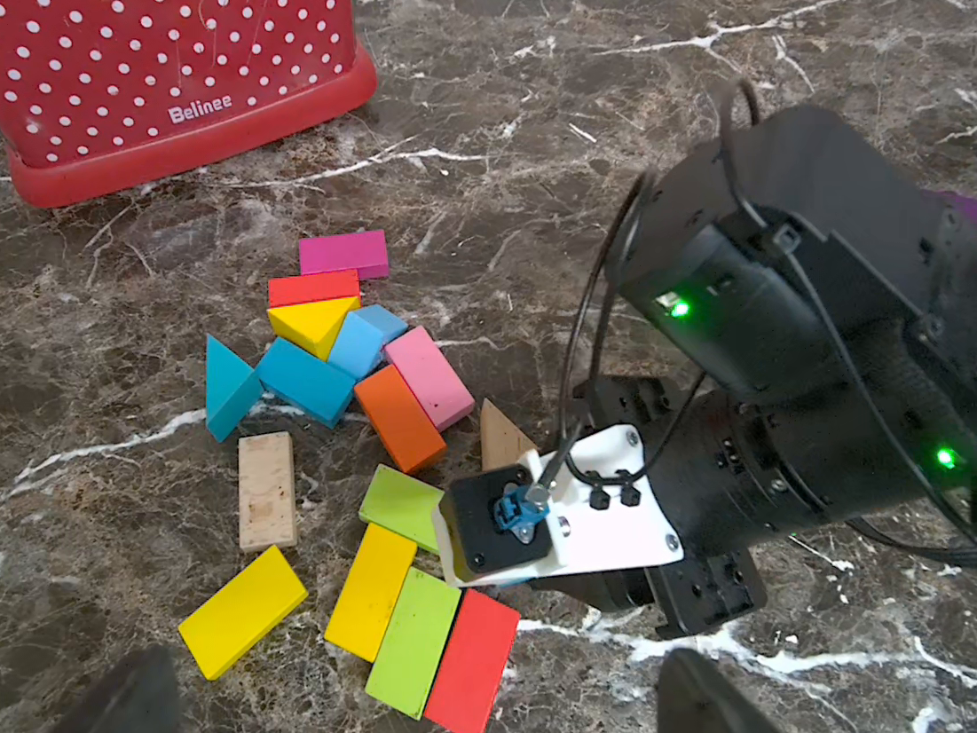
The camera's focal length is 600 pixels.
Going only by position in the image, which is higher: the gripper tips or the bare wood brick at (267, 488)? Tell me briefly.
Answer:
The bare wood brick at (267, 488) is higher in the image.
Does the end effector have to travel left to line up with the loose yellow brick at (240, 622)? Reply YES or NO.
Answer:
YES
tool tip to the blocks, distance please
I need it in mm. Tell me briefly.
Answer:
Distance from the fingertips to the blocks: 279 mm.
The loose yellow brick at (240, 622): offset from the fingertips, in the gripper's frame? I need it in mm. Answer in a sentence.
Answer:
In the gripper's own frame, the offset from the fingertips to the loose yellow brick at (240, 622) is 86 mm to the left, 169 mm down and 149 mm forward.
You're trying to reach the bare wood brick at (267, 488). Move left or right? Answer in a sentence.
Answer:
In the photo, the bare wood brick at (267, 488) is found to the left of the gripper.
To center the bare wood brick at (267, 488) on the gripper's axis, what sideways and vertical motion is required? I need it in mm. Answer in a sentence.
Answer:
The alignment correction needed for the bare wood brick at (267, 488) in the end effector's frame is 80 mm to the left and 132 mm down.
